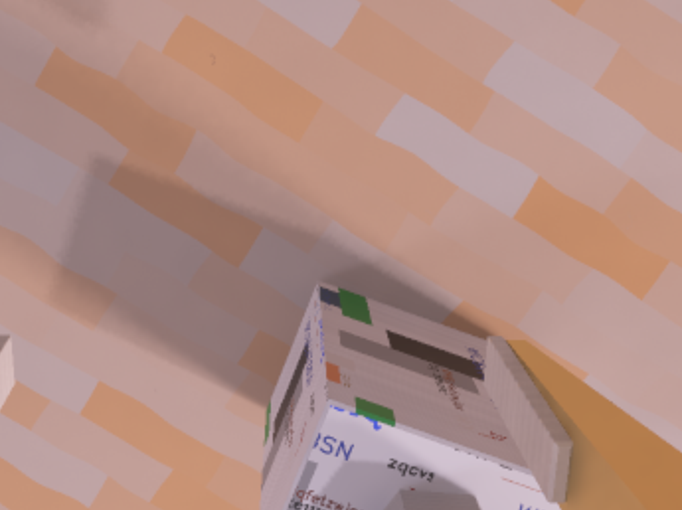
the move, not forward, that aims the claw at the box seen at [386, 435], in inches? 1.1 in right, then 1.1 in down.
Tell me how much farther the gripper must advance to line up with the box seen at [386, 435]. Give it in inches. 1.1 in.
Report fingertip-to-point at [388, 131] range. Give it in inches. 4.5 in.
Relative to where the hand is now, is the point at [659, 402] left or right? Right.
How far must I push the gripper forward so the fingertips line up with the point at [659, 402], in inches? 3.9 in.
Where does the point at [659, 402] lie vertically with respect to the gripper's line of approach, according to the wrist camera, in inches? 2.3 in down.
